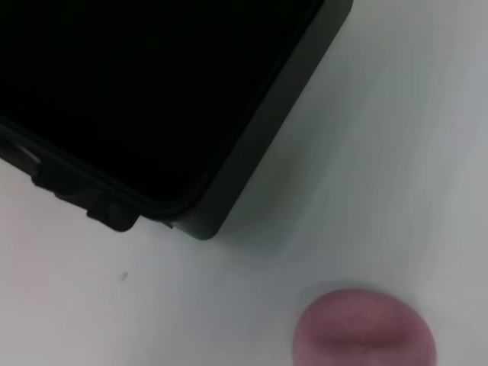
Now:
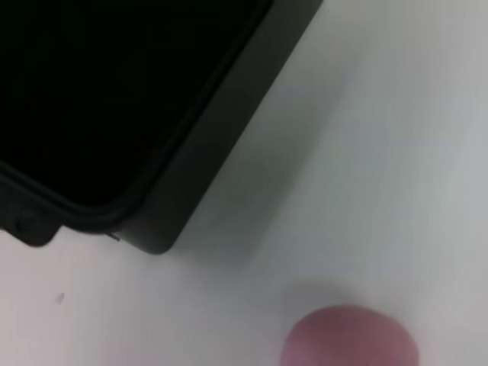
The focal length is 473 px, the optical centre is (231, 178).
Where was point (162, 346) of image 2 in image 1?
[208, 316]
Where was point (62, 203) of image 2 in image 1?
[139, 198]
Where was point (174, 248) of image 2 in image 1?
[217, 235]
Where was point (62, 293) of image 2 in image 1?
[126, 272]
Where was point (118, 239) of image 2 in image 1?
[172, 227]
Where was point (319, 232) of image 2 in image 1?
[341, 224]
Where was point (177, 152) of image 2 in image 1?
[225, 160]
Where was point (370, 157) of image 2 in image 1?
[387, 159]
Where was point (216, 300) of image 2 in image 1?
[253, 280]
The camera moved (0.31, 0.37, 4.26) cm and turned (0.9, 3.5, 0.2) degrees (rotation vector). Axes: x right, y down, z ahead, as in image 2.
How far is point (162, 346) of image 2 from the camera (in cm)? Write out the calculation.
Match in image 1: (208, 316)
Lens distortion: small
Without the rotation = (208, 316) rotated by (-0.9, -3.5, -0.2) degrees = (179, 325)
Shift in y = 325 − 346 = -21 px
Pixels from centre = 325 − 178 = 147 px
Depth = (focal length × move down − pixels from centre × move ahead) ÷ shift = (473 × 0.37 − 147 × 4.26) ÷ (-21) = (175.01 − 626.22) ÷ (-21) = -451.21 ÷ (-21) = 21.5 cm
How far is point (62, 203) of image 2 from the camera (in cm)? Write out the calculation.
Match in image 1: (139, 198)
Lens distortion: small
Without the rotation = (139, 198) rotated by (-0.9, -3.5, -0.2) degrees = (109, 206)
Shift in x = 109 − 62 = 47 px
Pixels from centre = 109 − 231 = -122 px
Depth = (focal length × move right − pixels from centre × move ahead) ÷ shift = (473 × 0.31 − (-122) × 4.26) ÷ 47 = (146.63 − (-519.72)) ÷ 47 = 666.35 ÷ 47 = 14.2 cm
